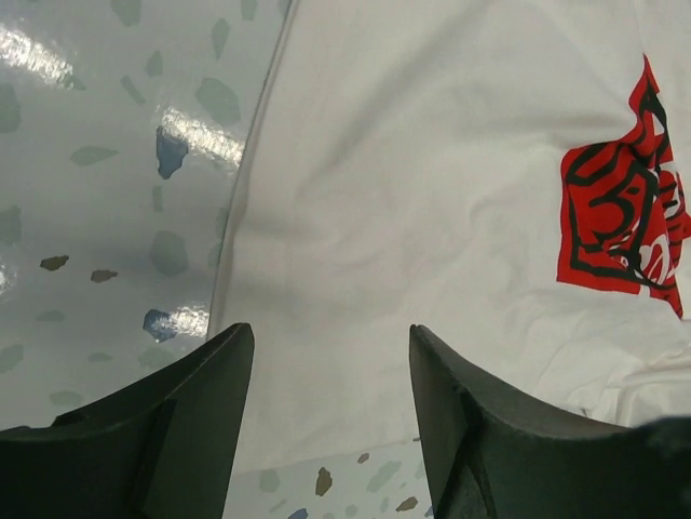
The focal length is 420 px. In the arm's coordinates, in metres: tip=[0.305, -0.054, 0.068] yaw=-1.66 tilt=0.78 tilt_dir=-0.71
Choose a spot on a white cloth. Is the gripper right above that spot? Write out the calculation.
White cloth: at (416, 130)
Where the gripper would land: (268, 287)
Gap right in the picture ≈ 0.085 m
Gap up in the picture ≈ 0.076 m
Picture right, in the arm's axes = (cos(yaw), sin(yaw)) = (cos(-1.66), sin(-1.66)) = (-0.089, -0.996)
Picture up, in the arm's axes = (-sin(yaw), cos(yaw)) = (0.996, -0.089)
Move = gap right × picture right + gap up × picture up = 0.085 × (-0.089, -0.996) + 0.076 × (0.996, -0.089) = (0.068, -0.091) m
Goal = tip + move = (0.305, -0.054) + (0.068, -0.091) = (0.373, -0.145) m
Distance to move = √(0.068² + (-0.091)²) = 0.114 m
Lined up (within 0.02 m)? 0.114 ≥ 0.02, so no
